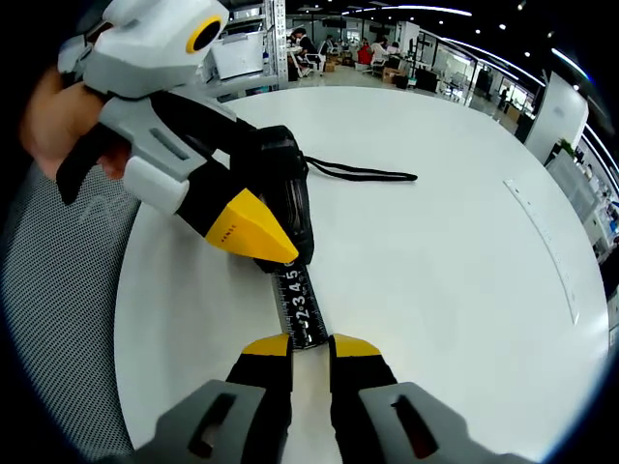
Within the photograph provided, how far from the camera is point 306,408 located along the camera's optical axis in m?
0.096

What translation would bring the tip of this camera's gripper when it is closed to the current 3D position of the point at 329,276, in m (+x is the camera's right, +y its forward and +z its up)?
(0.008, 0.022, 0.034)

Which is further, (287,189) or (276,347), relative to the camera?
(287,189)

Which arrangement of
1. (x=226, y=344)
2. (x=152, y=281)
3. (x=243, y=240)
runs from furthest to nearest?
(x=152, y=281)
(x=226, y=344)
(x=243, y=240)

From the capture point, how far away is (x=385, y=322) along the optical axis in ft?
0.417

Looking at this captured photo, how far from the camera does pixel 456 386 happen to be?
0.092 meters

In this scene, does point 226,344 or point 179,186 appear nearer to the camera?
point 179,186

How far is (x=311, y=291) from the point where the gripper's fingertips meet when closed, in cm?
2.9

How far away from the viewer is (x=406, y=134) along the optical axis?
0.278m

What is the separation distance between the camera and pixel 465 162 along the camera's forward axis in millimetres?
246

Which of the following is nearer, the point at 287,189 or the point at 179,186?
the point at 179,186

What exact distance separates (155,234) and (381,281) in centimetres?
22.5

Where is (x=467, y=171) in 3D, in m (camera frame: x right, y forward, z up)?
(0.234, 0.231, 0.102)

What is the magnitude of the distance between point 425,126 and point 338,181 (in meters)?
0.271

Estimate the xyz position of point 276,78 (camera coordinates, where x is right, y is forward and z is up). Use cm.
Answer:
(-16.5, 71.1, 73.1)

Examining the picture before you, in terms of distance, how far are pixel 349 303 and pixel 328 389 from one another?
0.202 feet

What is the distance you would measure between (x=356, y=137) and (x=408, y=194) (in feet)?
0.405

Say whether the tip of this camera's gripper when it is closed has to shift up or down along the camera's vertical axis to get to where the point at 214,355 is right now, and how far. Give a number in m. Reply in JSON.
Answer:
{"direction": "down", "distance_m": 0.019}

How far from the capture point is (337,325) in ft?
0.419

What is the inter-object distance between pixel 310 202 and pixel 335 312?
103 mm

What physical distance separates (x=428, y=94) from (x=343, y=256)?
185.28 inches

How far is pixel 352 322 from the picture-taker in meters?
0.128

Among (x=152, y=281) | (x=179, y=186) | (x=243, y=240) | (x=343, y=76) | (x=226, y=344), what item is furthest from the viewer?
(x=343, y=76)

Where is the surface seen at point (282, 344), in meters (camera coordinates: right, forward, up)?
(-0.014, 0.090, -0.052)

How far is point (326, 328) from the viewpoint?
12.7 centimetres

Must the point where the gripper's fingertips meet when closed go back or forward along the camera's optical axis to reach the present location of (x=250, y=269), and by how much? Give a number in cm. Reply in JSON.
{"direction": "forward", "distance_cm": 2.6}

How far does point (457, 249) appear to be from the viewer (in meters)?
0.157
